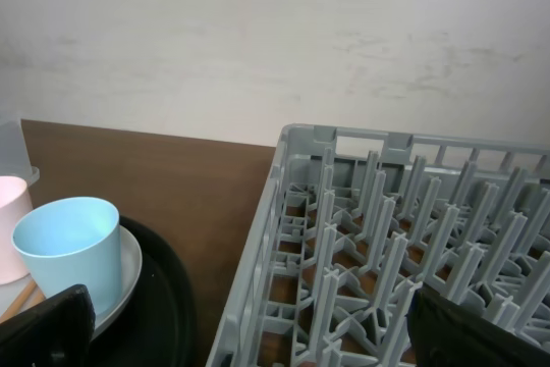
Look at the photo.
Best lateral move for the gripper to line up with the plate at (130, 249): left.
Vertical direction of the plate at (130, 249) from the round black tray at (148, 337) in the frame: up
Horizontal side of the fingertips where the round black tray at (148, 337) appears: left
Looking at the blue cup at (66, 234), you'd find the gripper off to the right in this shot.
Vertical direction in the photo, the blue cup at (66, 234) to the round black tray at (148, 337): down.
